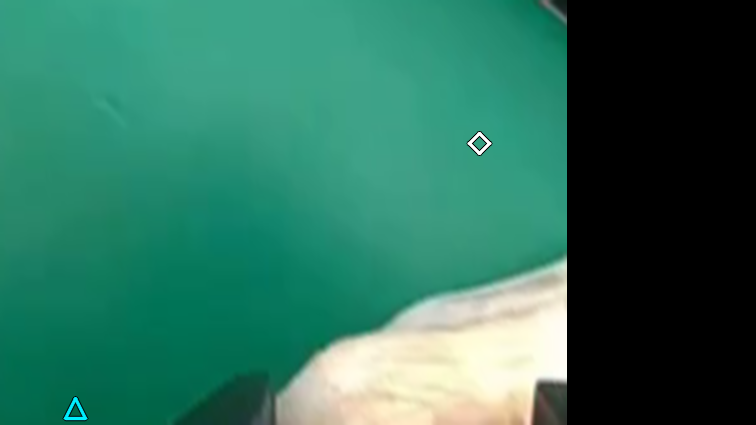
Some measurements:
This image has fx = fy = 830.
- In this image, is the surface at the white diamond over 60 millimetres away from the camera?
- yes
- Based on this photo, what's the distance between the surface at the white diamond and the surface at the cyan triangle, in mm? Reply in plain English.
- Around 81 millimetres, point to point.
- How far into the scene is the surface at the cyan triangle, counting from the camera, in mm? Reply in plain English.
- Approximately 136 millimetres.
